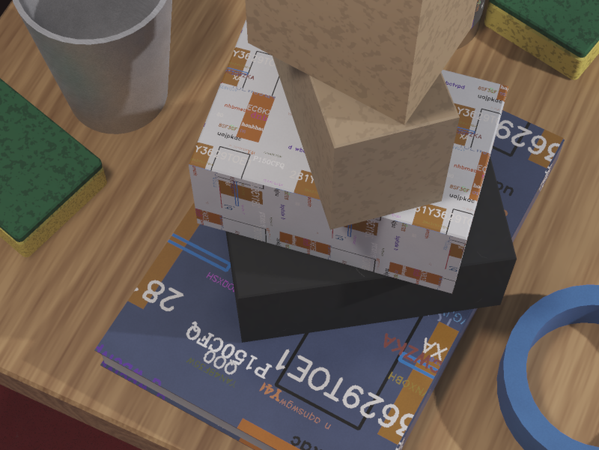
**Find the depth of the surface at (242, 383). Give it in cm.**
Roughly 63.8 cm

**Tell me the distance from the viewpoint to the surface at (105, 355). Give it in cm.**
Roughly 64.5 cm

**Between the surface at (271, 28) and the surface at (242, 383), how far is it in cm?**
Roughly 21.8 cm

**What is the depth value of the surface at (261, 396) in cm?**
Roughly 63.5 cm

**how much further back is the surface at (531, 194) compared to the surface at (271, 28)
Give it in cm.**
Roughly 20.1 cm

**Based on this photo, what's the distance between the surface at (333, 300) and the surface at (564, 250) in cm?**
Roughly 15.3 cm

